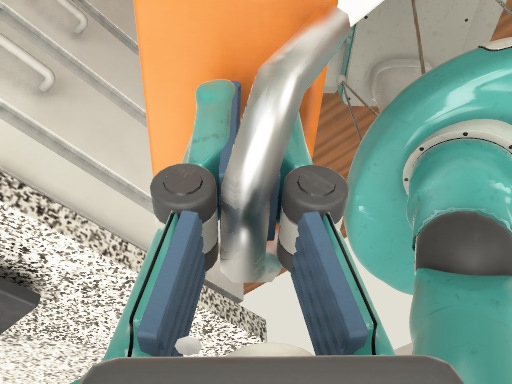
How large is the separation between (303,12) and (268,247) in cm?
7.0

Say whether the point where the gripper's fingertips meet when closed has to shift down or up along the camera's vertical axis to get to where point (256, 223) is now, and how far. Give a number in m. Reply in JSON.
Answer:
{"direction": "down", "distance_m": 0.022}

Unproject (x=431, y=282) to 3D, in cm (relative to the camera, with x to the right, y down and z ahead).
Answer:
(16.9, 8.7, 43.6)

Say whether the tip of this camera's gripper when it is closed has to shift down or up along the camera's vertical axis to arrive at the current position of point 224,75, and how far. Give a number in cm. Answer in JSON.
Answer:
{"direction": "up", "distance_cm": 2.4}

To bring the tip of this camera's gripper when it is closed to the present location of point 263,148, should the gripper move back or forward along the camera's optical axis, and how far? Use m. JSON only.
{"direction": "back", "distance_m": 0.040}

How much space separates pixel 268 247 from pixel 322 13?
2.69 inches

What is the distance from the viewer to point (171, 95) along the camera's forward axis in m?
0.17

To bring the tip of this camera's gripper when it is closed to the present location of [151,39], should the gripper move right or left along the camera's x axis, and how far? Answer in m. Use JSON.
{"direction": "left", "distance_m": 0.034}

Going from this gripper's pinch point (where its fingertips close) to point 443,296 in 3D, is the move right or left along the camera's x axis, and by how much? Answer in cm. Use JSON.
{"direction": "right", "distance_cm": 16.9}

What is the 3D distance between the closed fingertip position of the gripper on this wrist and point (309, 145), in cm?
3.2

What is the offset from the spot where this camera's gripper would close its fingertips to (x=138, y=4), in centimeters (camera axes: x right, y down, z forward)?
(-3.7, -4.7, 1.6)

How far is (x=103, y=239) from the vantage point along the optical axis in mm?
664

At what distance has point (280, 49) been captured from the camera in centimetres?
10.5

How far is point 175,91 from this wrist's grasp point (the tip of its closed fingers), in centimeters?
4.7

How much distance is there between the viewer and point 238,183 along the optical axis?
0.10 meters

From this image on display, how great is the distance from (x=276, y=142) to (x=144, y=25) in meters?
0.09

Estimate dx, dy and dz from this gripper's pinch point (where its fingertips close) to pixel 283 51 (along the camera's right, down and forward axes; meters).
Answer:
(0.009, -0.016, -0.033)

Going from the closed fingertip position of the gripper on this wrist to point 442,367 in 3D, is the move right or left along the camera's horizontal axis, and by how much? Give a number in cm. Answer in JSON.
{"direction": "right", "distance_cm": 1.8}

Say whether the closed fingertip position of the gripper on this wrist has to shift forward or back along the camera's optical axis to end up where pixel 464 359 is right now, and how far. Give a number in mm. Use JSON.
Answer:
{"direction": "forward", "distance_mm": 194}

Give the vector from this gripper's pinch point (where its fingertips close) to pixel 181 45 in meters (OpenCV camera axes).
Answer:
(-0.023, -0.034, 0.019)
